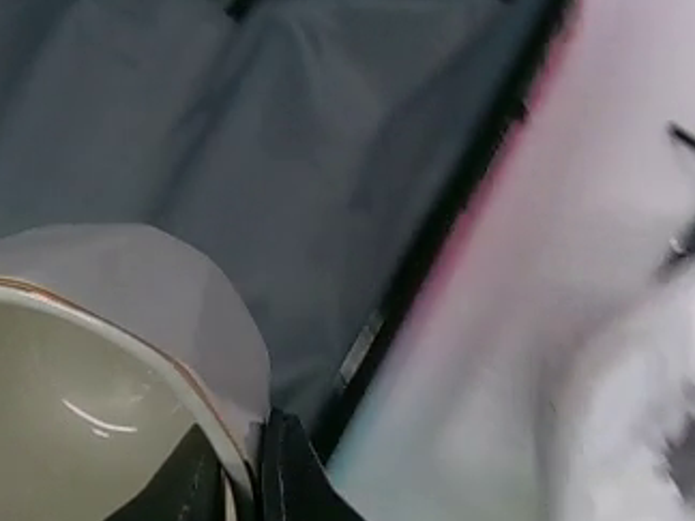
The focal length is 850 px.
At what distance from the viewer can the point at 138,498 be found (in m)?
0.100

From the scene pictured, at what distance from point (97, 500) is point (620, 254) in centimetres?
29.1

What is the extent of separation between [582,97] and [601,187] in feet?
0.154

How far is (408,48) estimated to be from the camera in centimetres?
42.6

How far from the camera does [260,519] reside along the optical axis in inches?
4.48

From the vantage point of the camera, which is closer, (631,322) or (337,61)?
(631,322)

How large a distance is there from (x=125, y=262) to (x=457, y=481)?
287 millimetres

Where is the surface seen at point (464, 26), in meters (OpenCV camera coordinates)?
(0.054, -0.109, 0.412)

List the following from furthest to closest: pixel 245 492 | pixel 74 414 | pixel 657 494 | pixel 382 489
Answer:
1. pixel 382 489
2. pixel 657 494
3. pixel 74 414
4. pixel 245 492

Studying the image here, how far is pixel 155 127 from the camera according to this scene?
471 mm

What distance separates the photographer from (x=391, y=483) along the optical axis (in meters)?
0.400

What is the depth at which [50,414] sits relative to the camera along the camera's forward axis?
0.568 feet

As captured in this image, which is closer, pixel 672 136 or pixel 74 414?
pixel 74 414

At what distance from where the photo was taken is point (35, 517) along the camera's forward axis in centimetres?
17.0

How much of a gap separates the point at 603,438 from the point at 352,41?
24.3 cm

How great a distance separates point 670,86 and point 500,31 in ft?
0.352

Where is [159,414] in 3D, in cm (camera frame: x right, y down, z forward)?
(-4.2, 3.4, 18.3)

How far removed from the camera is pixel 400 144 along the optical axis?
1.356ft

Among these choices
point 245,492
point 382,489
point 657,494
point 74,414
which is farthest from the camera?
point 382,489

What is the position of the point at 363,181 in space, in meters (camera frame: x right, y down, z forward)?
(0.007, -0.038, 0.419)

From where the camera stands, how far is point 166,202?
17.87 inches

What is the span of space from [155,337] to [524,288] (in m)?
0.313

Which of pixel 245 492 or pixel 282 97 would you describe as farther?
pixel 282 97
